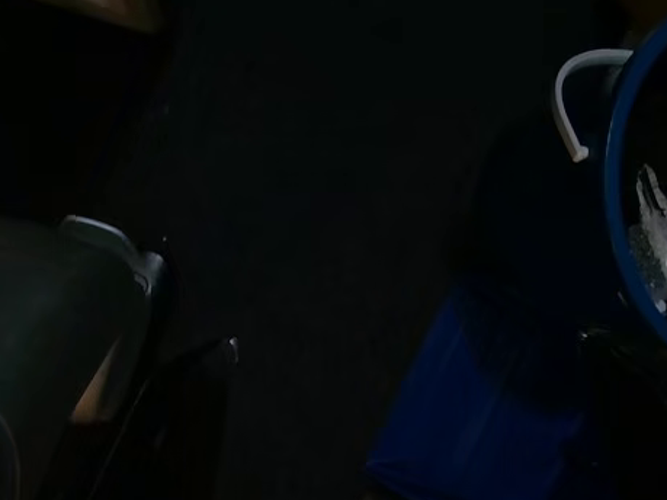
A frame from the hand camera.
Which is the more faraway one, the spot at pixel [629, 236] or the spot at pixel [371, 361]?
The spot at pixel [371, 361].
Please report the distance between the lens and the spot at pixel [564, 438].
Approx. 19.9 inches.
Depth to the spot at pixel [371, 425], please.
Approx. 19.0 inches.
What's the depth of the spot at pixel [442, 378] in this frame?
Approx. 19.3 inches.
